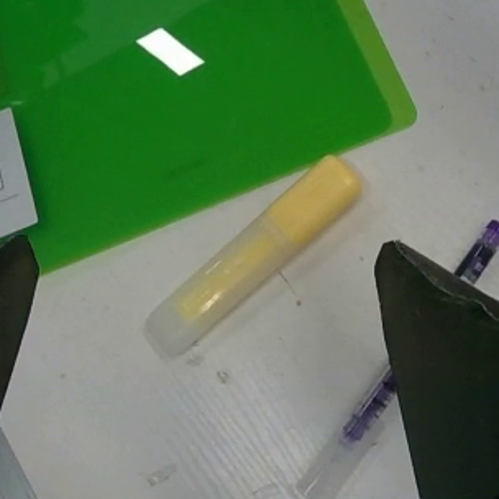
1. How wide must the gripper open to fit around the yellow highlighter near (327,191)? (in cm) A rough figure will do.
~2 centimeters
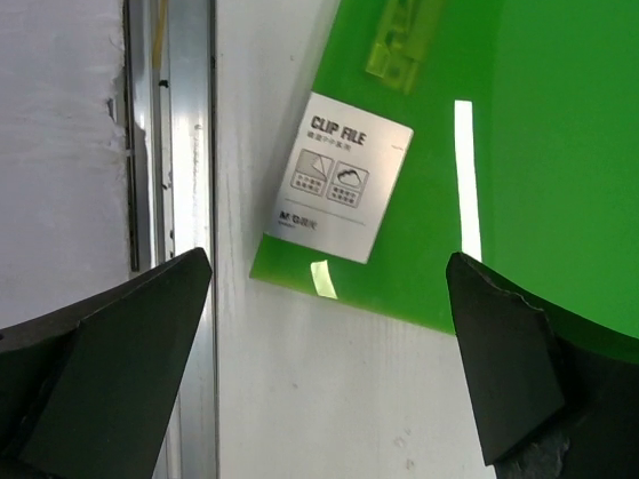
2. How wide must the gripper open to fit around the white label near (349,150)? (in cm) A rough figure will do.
~5 centimeters
